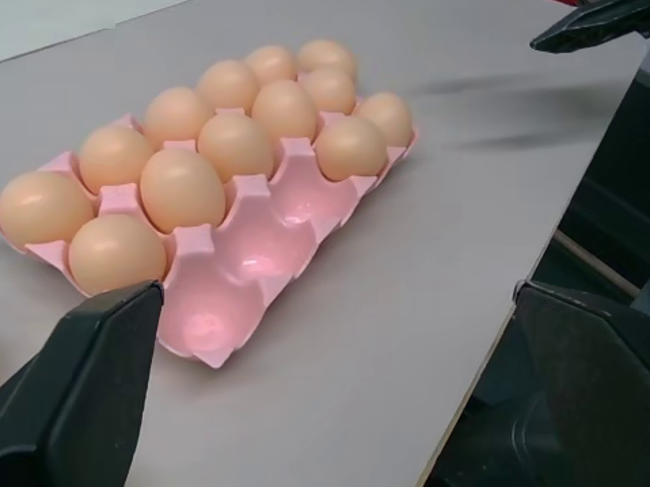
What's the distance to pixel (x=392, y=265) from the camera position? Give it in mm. 301 mm.
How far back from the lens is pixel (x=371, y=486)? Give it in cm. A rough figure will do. 21 cm.
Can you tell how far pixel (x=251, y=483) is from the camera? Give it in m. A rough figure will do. 0.20 m.
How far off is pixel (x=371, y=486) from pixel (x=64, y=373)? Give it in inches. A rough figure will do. 7 in.
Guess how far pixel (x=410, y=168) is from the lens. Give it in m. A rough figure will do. 0.37 m.
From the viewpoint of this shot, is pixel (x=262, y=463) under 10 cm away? No.
